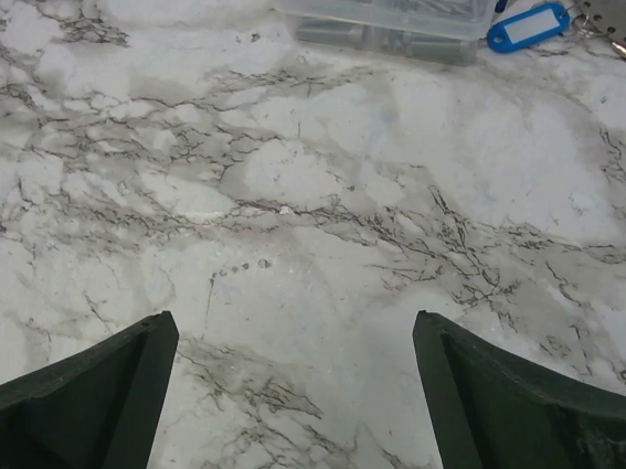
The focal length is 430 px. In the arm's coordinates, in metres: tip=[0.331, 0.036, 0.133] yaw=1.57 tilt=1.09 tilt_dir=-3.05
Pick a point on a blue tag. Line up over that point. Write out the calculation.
Blue tag: pixel (542, 22)
Spot straight below the gripper: (336, 340)
Gap right in the image ≈ 0.137 m
Gap up in the image ≈ 0.191 m
Image right, in the arm's axes = (cos(yaw), sin(yaw)) = (cos(1.57), sin(1.57)) = (0.001, 1.000)
Image up, in the arm's axes = (-sin(yaw), cos(yaw)) = (-1.000, 0.001)
Move = gap right × image right + gap up × image up = 0.137 × (0.001, 1.000) + 0.191 × (-1.000, 0.001) = (-0.191, 0.137) m
New position = tip + move = (0.331, 0.036) + (-0.191, 0.137) = (0.140, 0.173) m
Distance to move = √((-0.191)² + 0.137²) = 0.235 m
Lined up to begin with (within 0.02 m)? 0.235 ≥ 0.02, so no
